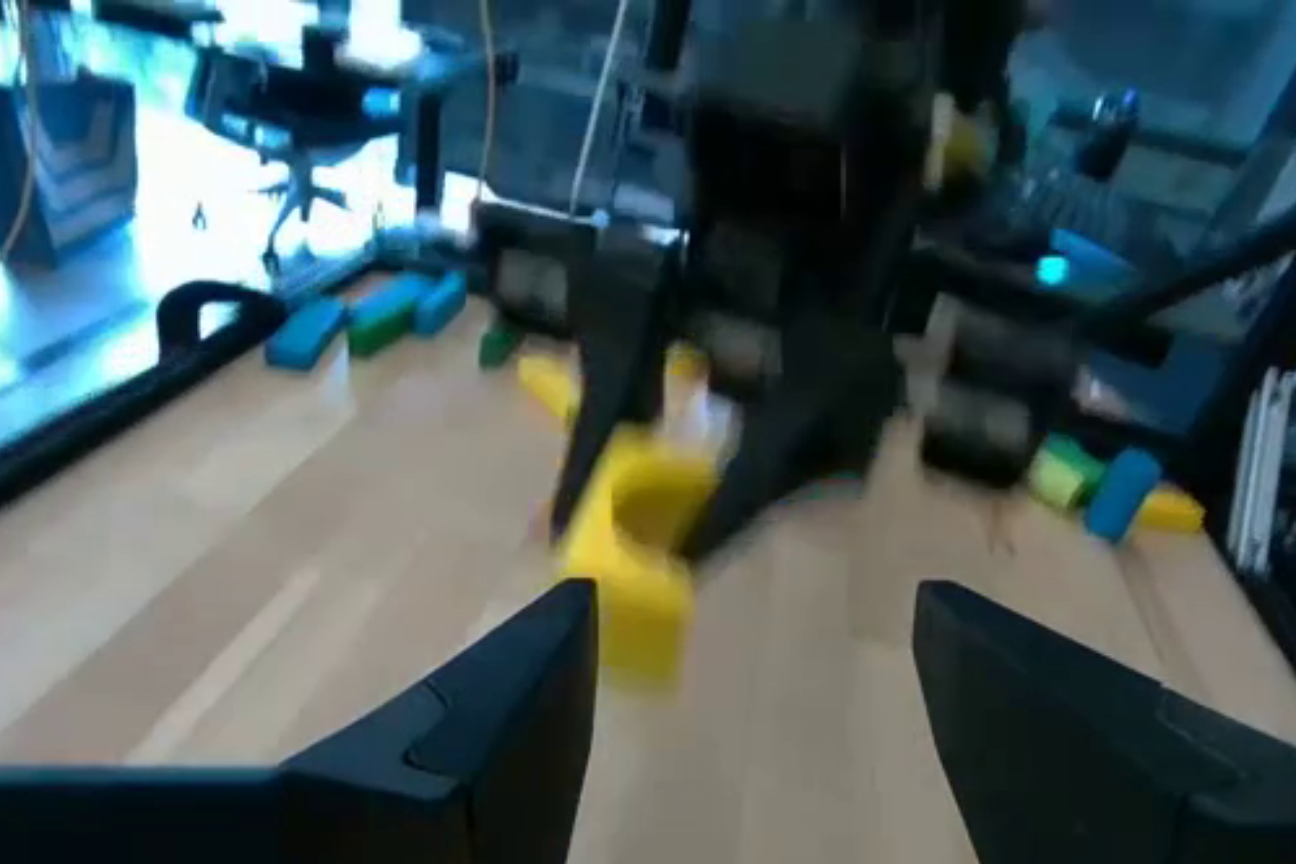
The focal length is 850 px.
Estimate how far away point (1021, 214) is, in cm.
96.8
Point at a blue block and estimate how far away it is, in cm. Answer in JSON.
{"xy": [303, 337], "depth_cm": 57.5}
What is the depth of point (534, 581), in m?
0.438
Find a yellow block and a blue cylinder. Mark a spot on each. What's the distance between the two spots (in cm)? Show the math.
Yellow block: pixel (649, 485), depth ≈ 20.5 cm
Blue cylinder: pixel (1135, 472), depth ≈ 56.7 cm
Difference across the image ≈ 32.5 cm
Depth difference = 56.7 − 20.5 = 36.2 cm
Straight-line distance = √(difference across the image² + depth difference²) = √(32.5² + 36.2²) = 48.6 cm
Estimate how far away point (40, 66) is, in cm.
217.2
